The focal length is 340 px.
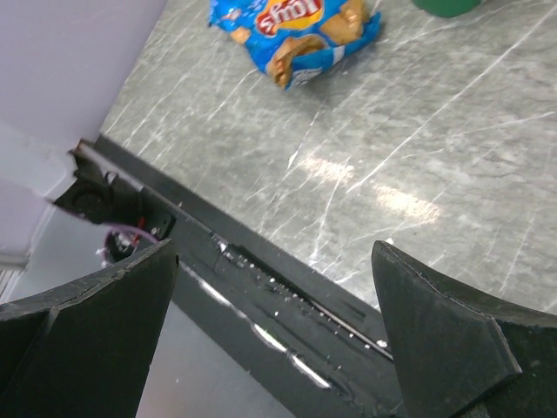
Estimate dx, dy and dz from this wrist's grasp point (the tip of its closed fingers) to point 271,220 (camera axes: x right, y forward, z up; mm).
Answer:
(-13, 323, 0)

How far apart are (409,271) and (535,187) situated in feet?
1.019

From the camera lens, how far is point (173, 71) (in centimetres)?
67.4

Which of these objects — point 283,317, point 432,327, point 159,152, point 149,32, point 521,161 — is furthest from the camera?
point 149,32

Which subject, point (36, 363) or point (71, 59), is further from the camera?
point (71, 59)

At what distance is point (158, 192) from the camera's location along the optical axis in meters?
0.605

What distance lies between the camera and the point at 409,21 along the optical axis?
44.7cm

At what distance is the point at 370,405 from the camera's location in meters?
0.352

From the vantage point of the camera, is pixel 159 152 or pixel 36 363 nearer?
pixel 36 363

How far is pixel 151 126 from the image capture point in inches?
26.08

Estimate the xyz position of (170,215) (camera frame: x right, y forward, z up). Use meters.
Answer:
(-0.190, 0.564, -0.014)

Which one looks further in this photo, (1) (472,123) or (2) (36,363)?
(1) (472,123)

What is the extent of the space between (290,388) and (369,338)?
112mm

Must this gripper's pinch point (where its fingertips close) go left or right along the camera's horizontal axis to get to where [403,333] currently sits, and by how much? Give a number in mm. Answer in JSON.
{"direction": "right", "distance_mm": 44}

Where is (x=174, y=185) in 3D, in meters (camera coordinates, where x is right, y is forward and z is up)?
(-0.191, 0.590, 0.037)

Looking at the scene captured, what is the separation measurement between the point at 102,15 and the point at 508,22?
0.727 metres

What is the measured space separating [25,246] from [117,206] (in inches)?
15.61

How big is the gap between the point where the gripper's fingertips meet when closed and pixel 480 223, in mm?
286

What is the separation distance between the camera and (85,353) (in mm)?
84

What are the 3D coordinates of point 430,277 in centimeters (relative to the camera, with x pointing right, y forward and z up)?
(4.3, 10.0, -2.1)

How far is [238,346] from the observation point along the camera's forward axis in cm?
44.3

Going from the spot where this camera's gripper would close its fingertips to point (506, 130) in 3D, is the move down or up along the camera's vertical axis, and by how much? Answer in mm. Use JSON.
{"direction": "up", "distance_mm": 100}

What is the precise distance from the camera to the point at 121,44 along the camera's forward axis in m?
0.745

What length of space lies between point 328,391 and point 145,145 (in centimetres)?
53.2

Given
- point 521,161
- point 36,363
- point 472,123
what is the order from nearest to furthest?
point 36,363 → point 521,161 → point 472,123

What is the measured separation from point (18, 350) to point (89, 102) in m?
0.821

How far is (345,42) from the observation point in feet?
1.433
